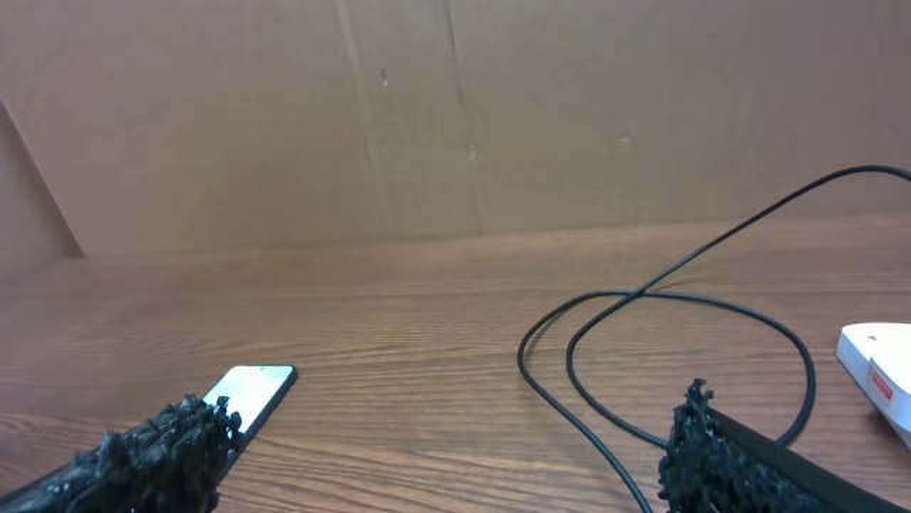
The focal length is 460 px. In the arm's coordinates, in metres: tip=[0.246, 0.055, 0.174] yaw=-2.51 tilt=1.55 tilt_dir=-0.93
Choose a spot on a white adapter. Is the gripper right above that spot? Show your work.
White adapter: at (887, 364)
Going straight down, the gripper lands: below the picture
Offset right in the picture ≈ 0.226 m
Offset up in the picture ≈ 0.142 m
Picture right, in the arm's axes = (cos(yaw), sin(yaw)) = (cos(-2.51), sin(-2.51)) = (-0.807, -0.590)
Picture up, in the arm's axes = (-sin(yaw), cos(yaw)) = (0.590, -0.807)
Move = offset right · picture right + offset up · picture up = 0.226 · (-0.807, -0.590) + 0.142 · (0.590, -0.807) = (-0.099, -0.248) m
New position = tip + move = (0.246, 0.055) + (-0.099, -0.248) = (0.147, -0.193) m
Length of the move = √((-0.099)² + (-0.248)²) = 0.267 m
Lined up (within 0.02 m)? 0.267 ≥ 0.02, so no
